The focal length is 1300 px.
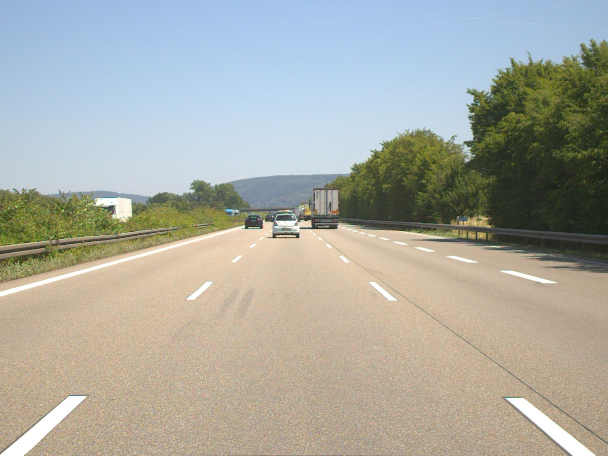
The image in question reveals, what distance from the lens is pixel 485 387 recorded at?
38.1 ft

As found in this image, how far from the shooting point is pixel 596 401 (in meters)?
10.7

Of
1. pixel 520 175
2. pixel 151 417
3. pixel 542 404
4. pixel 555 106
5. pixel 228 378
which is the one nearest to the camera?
pixel 151 417

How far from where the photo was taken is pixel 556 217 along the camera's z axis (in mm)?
58981

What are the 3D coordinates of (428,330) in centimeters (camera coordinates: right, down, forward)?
(163, 133, 1704)

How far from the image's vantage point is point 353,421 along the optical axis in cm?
957

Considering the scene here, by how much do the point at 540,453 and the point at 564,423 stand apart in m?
1.29

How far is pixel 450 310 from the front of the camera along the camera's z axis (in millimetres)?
20400

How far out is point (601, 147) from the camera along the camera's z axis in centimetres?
4963

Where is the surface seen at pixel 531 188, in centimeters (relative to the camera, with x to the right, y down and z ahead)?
(1181, -205, 6758)

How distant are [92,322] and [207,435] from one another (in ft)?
30.5

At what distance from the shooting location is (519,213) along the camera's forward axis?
72.7 metres

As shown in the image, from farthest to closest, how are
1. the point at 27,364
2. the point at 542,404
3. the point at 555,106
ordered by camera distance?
the point at 555,106, the point at 27,364, the point at 542,404

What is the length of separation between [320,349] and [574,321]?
5.35 m

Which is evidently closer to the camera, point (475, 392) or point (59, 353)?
point (475, 392)

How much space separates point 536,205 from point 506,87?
826 cm

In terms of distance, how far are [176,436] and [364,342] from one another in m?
6.62

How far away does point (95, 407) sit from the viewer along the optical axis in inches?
401

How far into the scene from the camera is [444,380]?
12.0 metres

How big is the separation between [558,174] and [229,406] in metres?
53.7

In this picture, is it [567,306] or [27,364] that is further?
[567,306]

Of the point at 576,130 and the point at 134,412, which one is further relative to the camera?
the point at 576,130

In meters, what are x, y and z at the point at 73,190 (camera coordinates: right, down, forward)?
(-8.51, -1.36, 48.01)
